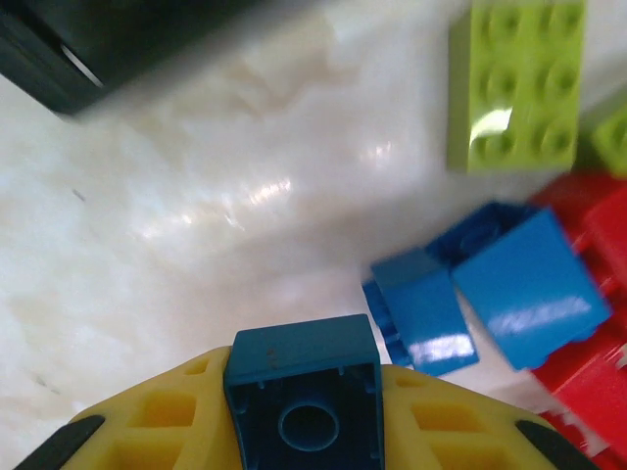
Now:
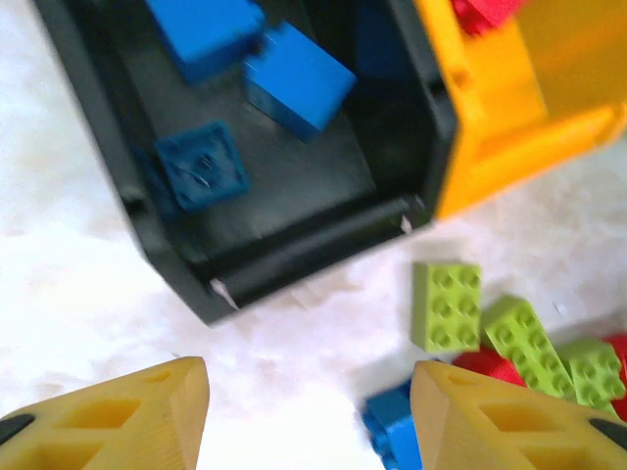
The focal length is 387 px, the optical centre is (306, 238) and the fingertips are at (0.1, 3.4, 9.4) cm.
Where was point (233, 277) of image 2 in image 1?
out of view
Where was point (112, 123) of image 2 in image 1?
out of view
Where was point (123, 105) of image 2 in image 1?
out of view
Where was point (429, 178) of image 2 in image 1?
out of view
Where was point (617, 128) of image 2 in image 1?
out of view
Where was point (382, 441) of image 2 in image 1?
[384, 321]
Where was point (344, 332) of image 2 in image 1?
[331, 156]
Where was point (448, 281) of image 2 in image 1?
[511, 26]
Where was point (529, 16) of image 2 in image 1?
out of view
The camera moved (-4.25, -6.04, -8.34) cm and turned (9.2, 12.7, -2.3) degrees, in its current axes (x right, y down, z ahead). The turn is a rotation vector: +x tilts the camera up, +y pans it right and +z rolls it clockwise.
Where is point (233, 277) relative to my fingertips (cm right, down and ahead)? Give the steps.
In image 1: out of view, so can't triangulate
Depth ≈ 16.1 cm
Right of the camera = (x - centre x) · depth / focal length = (233 - 306) · 16.1 / 387 = -3.0 cm
Down from the camera = (y - centre y) · depth / focal length = (277 - 238) · 16.1 / 387 = 1.6 cm
Offset = (right, down, depth) - fingertips = (-3.0, 1.6, 16.1) - (0.1, 3.4, 9.4) = (-3.1, -1.8, 6.7) cm
Between the fingers? no
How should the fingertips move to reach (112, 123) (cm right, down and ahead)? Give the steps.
In image 1: out of view, so can't triangulate
Depth ≈ 11.8 cm
Right of the camera = (x - centre x) · depth / focal length = (112 - 306) · 11.8 / 387 = -5.9 cm
Down from the camera = (y - centre y) · depth / focal length = (123 - 238) · 11.8 / 387 = -3.5 cm
Offset = (right, down, depth) - fingertips = (-5.9, -3.5, 11.8) - (0.1, 3.4, 9.4) = (-6.0, -6.9, 2.4) cm
Between the fingers? no
